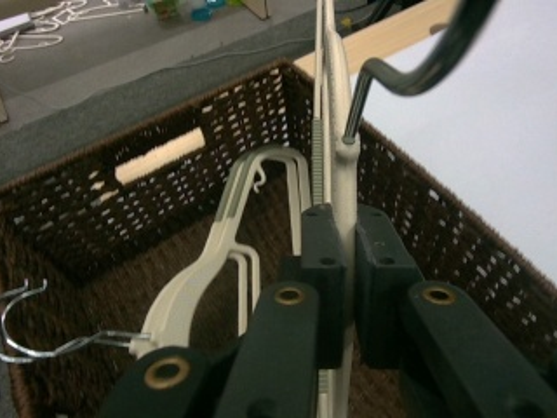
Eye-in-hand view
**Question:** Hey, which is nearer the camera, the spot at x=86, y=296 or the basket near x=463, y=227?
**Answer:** basket near x=463, y=227

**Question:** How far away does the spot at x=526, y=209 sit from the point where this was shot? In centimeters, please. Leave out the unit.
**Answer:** 34.8

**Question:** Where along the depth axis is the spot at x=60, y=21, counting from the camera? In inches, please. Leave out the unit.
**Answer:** 76.6

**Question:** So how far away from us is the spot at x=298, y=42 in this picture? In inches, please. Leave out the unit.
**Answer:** 64.7

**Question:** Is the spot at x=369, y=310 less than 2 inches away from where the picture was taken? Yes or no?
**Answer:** No.

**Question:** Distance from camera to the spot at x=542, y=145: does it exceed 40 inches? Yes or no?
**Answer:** No.

